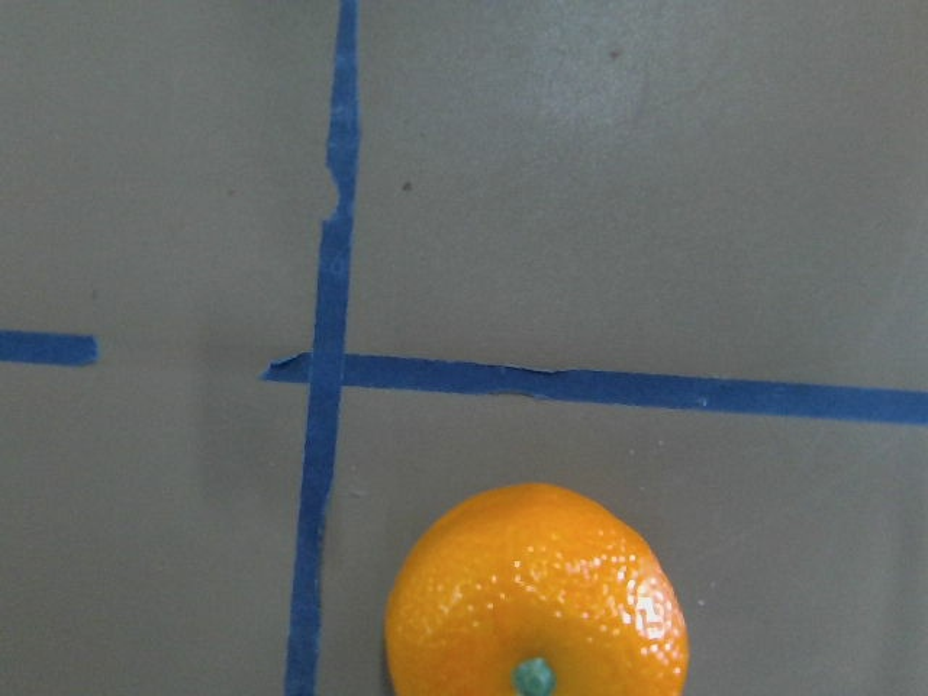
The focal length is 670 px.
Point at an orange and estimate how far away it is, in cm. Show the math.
Position in the image: (529, 593)
Edge pixels: (393, 590), (672, 590)
Size in pixels = 672 − 393 = 279 px
Actual size ≈ 6.8 cm
Distance = focal length × actual size / size in pixels = 670 × 6.8 / 279 = 16.3 cm
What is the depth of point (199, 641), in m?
0.203
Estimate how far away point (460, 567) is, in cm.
15.4
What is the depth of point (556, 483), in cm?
20.0
